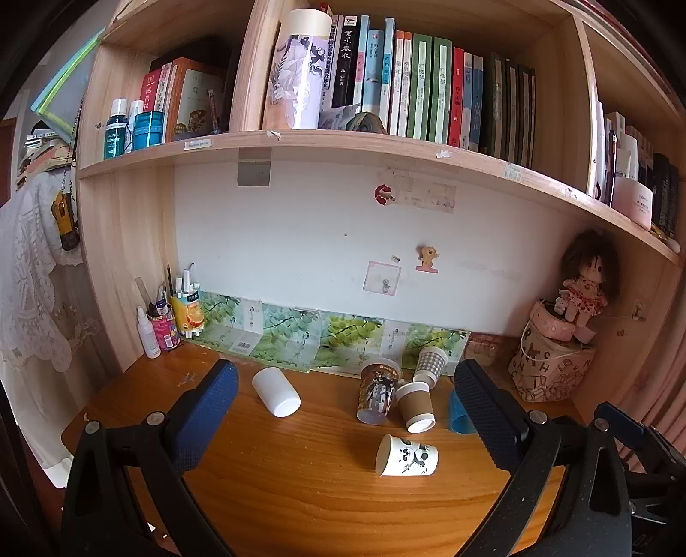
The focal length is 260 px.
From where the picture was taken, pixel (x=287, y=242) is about 22.1 inches away.
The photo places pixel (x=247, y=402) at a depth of 17.7 inches.
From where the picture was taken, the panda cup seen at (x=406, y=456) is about 12.5 inches away.
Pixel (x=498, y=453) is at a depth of 2.5 inches.
